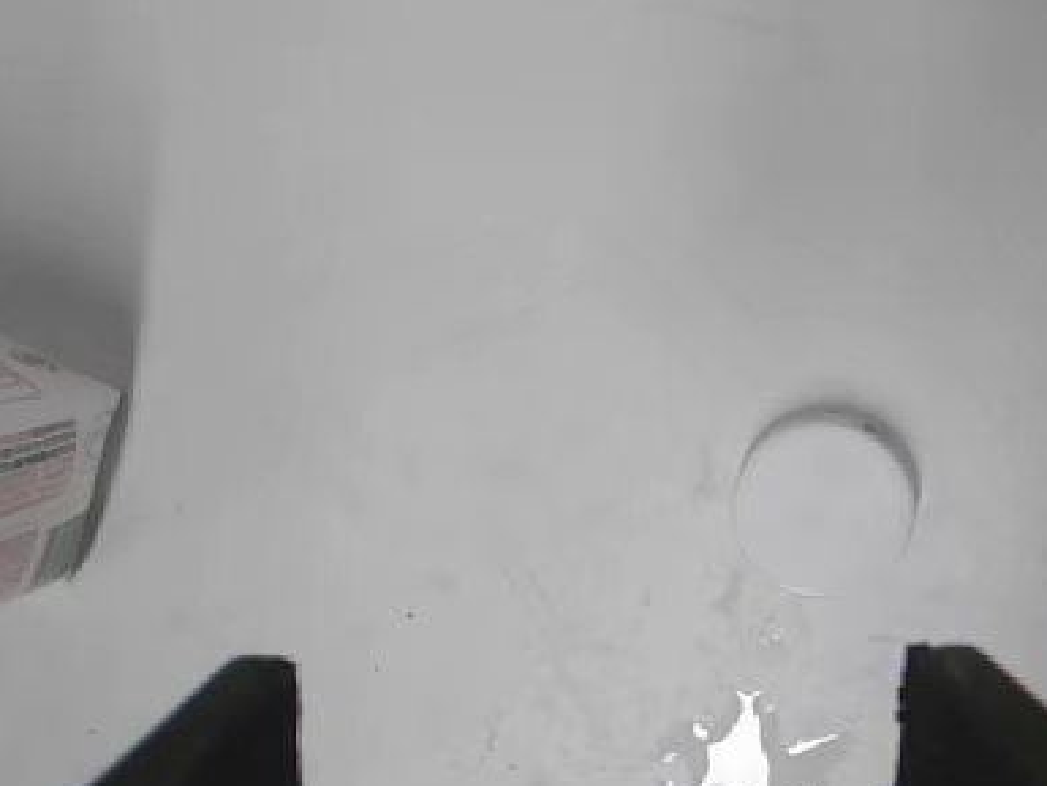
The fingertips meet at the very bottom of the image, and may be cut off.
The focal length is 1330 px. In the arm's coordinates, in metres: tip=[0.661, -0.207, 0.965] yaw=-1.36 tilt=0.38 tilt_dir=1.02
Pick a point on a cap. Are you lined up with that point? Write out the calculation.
Cap: at (828, 507)
Spot straight below the gripper: (811, 454)
Offset right in the picture ≈ 0.004 m
Offset up in the picture ≈ -0.012 m
Picture right, in the arm's axes = (cos(yaw), sin(yaw)) = (cos(-1.36), sin(-1.36)) = (0.209, -0.978)
Picture up, in the arm's axes = (-sin(yaw), cos(yaw)) = (0.978, 0.209)
Move = offset right * picture right + offset up * picture up = 0.004 * (0.209, -0.978) + (-0.012) * (0.978, 0.209) = (-0.011, -0.006) m
Goal = tip + move = (0.661, -0.207) + (-0.011, -0.006) = (0.650, -0.213) m
Length of the move = sqrt((-0.011)^2 + (-0.006)^2) = 0.013 m
Lined up (within 0.02 m)? 0.013 < 0.02, so yes
